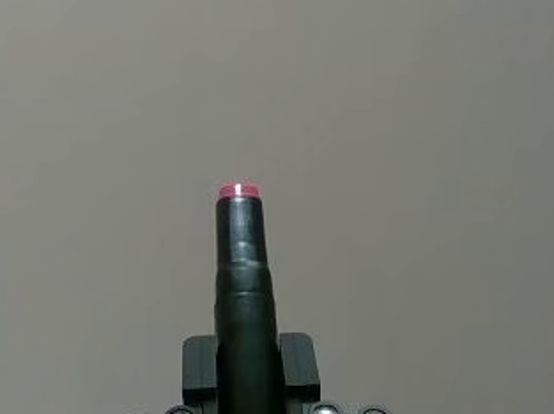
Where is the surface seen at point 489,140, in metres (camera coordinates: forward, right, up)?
(0.275, 0.082, 0.026)

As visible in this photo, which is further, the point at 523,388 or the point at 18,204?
the point at 18,204

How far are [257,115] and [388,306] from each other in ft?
0.320

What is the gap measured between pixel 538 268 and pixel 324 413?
16.6 cm

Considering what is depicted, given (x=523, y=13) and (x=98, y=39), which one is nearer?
(x=523, y=13)

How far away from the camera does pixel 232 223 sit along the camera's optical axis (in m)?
0.162

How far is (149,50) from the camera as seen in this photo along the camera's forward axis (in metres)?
0.319

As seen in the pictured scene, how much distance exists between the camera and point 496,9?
0.888 feet

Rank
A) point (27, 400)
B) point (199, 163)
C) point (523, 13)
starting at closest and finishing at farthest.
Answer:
1. point (523, 13)
2. point (199, 163)
3. point (27, 400)

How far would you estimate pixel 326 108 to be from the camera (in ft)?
0.967

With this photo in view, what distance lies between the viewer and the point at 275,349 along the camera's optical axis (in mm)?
149

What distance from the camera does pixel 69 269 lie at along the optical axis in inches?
13.26

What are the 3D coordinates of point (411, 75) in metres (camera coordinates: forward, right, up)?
(0.283, 0.054, 0.054)

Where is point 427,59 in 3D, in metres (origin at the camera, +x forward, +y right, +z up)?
(0.280, 0.060, 0.060)

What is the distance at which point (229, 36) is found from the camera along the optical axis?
306 millimetres

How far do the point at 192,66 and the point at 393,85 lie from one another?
92 millimetres

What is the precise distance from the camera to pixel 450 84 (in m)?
0.278

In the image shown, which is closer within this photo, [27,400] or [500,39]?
[500,39]

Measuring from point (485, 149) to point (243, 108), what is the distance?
0.337ft

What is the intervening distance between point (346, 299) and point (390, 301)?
1.8 cm

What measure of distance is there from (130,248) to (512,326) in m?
0.168

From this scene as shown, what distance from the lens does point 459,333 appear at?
0.929 feet

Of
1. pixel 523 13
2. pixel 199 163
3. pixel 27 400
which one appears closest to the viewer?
pixel 523 13
